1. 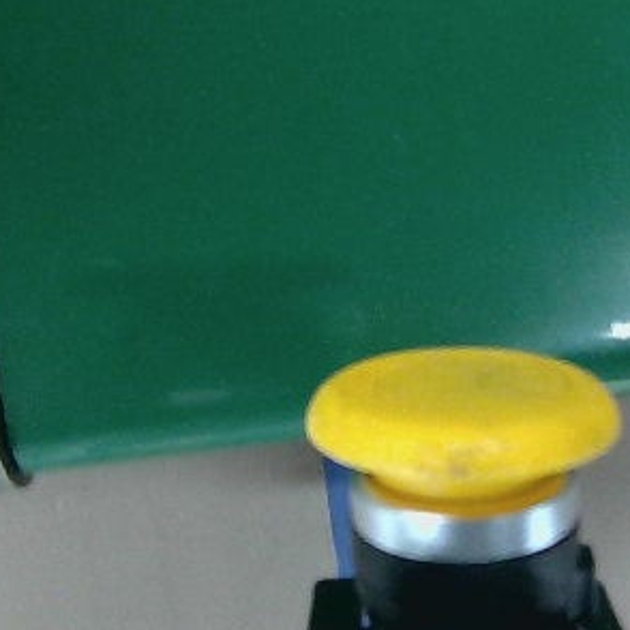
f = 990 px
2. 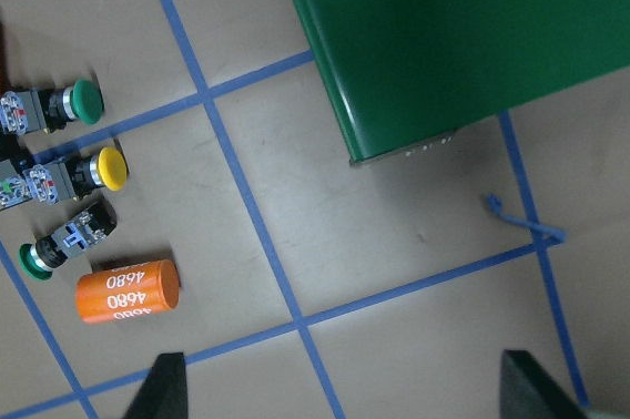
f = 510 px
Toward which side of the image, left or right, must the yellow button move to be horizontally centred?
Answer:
right
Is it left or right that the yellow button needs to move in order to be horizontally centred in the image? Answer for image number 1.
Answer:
left
